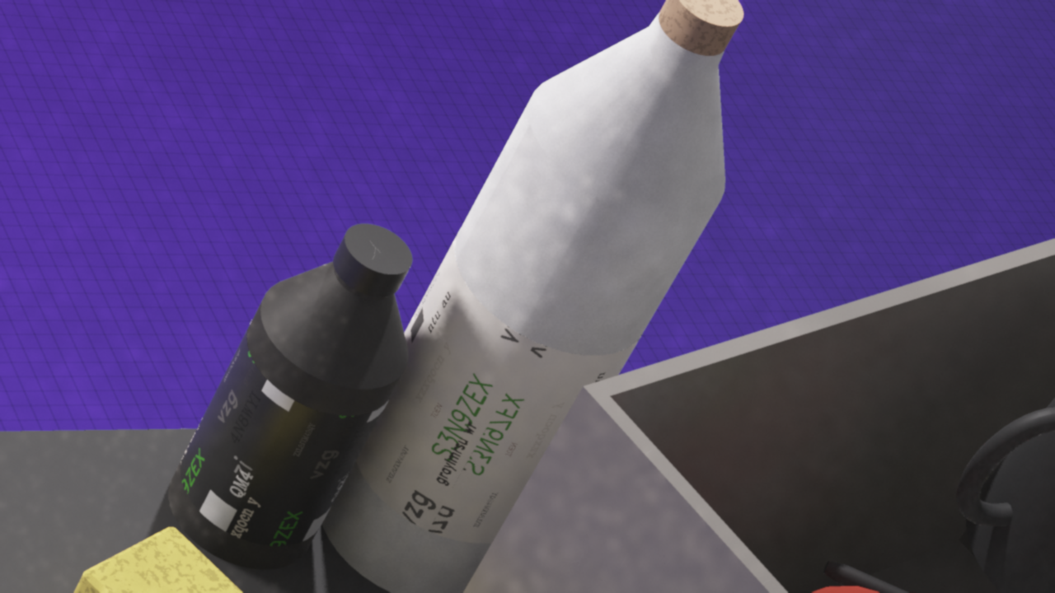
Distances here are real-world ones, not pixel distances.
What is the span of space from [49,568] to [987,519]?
39.6 cm

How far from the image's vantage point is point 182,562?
5.354 feet

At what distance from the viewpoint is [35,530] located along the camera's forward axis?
65.73 inches

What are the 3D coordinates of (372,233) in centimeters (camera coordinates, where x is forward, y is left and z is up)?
(164.4, 6.4, 2.6)

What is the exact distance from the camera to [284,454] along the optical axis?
166.5 cm

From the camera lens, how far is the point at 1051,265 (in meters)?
1.736

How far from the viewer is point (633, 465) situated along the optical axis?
1.514m

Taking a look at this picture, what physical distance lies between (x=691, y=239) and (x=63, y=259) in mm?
1239

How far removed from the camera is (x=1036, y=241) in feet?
10.957

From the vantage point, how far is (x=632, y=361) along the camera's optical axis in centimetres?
298.8

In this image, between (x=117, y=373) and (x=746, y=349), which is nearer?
(x=746, y=349)

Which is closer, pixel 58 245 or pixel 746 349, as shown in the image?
pixel 746 349

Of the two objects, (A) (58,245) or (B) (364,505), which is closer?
(B) (364,505)

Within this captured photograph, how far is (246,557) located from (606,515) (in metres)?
0.230

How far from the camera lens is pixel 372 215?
9.805ft

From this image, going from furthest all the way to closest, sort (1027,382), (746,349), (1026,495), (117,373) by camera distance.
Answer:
(117,373) > (1027,382) > (1026,495) > (746,349)

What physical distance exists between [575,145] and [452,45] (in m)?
1.607

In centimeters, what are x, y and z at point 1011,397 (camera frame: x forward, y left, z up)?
(182.5, -22.1, -4.6)

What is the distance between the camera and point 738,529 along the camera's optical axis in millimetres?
1719

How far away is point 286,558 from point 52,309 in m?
1.076

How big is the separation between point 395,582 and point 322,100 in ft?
4.502

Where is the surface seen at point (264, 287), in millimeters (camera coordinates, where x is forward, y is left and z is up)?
(2873, 189, 7)

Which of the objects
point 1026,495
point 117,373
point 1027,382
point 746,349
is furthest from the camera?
point 117,373
